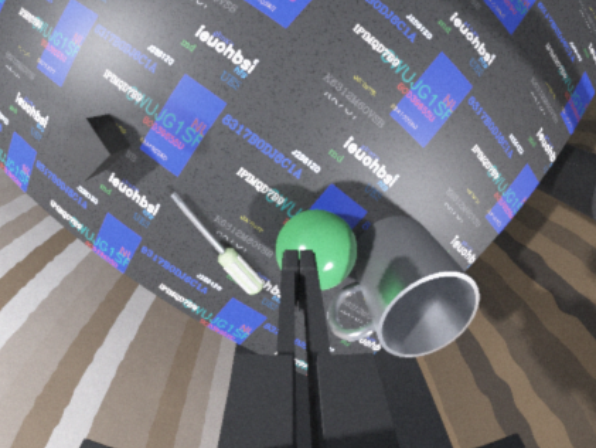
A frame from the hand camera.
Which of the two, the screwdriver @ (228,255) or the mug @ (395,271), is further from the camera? The screwdriver
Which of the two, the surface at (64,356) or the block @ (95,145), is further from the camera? The surface at (64,356)
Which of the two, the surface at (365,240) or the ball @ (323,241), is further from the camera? The surface at (365,240)
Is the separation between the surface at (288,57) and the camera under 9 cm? No
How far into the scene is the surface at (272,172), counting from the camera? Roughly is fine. 26 cm
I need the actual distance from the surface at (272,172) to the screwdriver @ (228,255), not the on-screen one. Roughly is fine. 8 cm
